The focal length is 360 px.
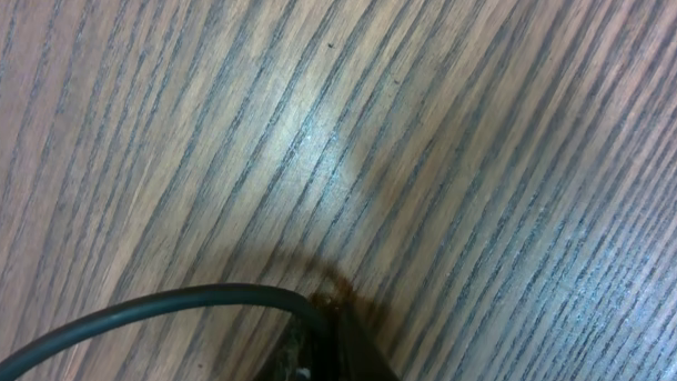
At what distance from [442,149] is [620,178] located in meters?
0.04

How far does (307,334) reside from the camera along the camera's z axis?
74mm

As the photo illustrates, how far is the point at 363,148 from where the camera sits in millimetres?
93

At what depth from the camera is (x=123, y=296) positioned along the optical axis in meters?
0.10

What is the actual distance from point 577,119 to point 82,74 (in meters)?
0.13

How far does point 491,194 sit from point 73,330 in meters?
0.11

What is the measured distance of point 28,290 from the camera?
0.11m

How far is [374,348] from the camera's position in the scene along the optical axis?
68mm

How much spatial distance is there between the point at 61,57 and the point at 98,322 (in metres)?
0.07

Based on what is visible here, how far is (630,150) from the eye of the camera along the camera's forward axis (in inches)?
3.37

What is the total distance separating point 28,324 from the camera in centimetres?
11.0

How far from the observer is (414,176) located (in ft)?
0.30

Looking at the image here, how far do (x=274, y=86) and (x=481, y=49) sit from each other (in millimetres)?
53

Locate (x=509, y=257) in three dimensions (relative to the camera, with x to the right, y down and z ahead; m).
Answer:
(0.043, 0.017, 0.091)

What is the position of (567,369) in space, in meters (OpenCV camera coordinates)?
(0.058, 0.045, 0.091)

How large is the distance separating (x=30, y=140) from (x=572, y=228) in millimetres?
152

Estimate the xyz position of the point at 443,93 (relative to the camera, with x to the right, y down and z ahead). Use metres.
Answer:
(0.026, -0.024, 0.090)

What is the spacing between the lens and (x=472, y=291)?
9.3cm
